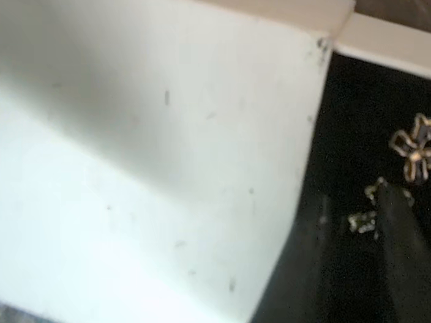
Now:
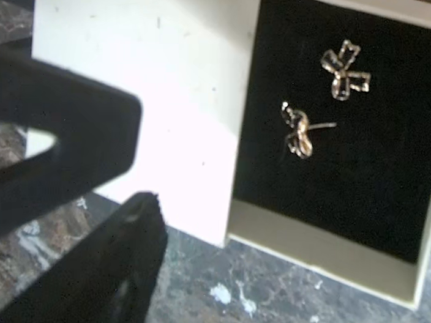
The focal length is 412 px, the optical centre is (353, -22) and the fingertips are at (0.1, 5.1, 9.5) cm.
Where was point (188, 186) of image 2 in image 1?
[202, 319]
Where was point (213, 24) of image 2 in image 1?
[253, 102]
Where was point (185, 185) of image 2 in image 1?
[198, 318]
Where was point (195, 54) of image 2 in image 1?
[225, 143]
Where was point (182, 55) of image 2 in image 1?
[204, 144]
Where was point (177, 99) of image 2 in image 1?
[195, 204]
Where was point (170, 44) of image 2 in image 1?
[185, 128]
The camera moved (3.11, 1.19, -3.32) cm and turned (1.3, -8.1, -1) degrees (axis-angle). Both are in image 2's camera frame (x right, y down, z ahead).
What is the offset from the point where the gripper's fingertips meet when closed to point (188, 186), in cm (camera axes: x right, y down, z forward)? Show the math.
Same point in image 1: (202, 319)
Lens distortion: small
Corrected for the turn = (202, 319) rotated by (-1.3, 8.1, 1) degrees = (257, 318)
Shift in y = 318 - 186 = 132 px
Pixels from centre = 318 - (-22) = 340 px
Depth = (focal length · move down - pixels from centre · move ahead) / shift = (412 · 1.19 - 340 · (-3.32)) / 132 = (490.28 - (-1128.8)) / 132 = 1619.08 / 132 = 12.3 cm
Right of the camera ≈ -5.0 cm
Down from the camera ≈ 5.8 cm
Offset = (right, down, depth) - fingertips = (-5.0, 5.8, 12.3) - (0.1, 5.1, 9.5) = (-5.1, 0.7, 2.8) cm
If I closed now, would that point be between the fingertips? no
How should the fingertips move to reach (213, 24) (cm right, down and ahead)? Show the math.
Same point in image 1: (253, 102)
Lens distortion: small
Corrected for the turn = (253, 102) rotated by (-1.3, 8.1, 1) degrees = (310, 108)
Shift in x = 310 - 213 = 97 px
Pixels from centre = 310 - 353 = -43 px
Depth = (focal length · move right - pixels from centre · move ahead) / shift = (412 · 3.11 - (-43) · (-3.32)) / 97 = (1281.32 - 142.76) / 97 = 1138.56 / 97 = 11.7 cm
Right of the camera = (x - centre x) · depth / focal length = (213 - 353) · 11.7 / 412 = -4.0 cm
Down from the camera = (y - centre y) · depth / focal length = (24 - (-22)) · 11.7 / 412 = 1.3 cm
Offset = (right, down, depth) - fingertips = (-4.0, 1.3, 11.7) - (0.1, 5.1, 9.5) = (-4.1, -3.8, 2.2) cm
If I closed now, would that point be between the fingertips? no
